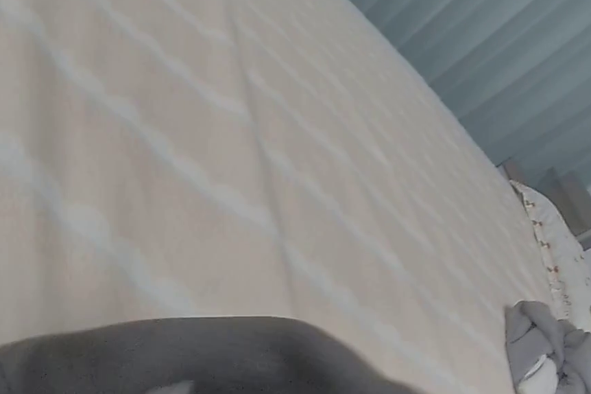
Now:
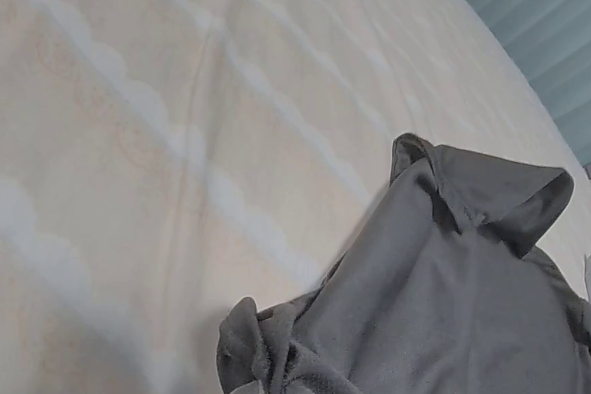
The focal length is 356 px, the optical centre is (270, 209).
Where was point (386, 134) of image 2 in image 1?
out of view
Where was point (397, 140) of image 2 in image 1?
out of view
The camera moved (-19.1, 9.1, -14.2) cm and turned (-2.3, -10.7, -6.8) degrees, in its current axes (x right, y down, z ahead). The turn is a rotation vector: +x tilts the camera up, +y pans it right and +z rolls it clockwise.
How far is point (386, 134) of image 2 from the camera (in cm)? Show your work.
Same point in image 1: out of view, so can't triangulate
Estimated depth ≈ 26.1 cm
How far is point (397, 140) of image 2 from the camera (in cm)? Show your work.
Same point in image 1: out of view, so can't triangulate
Estimated depth ≈ 26.5 cm
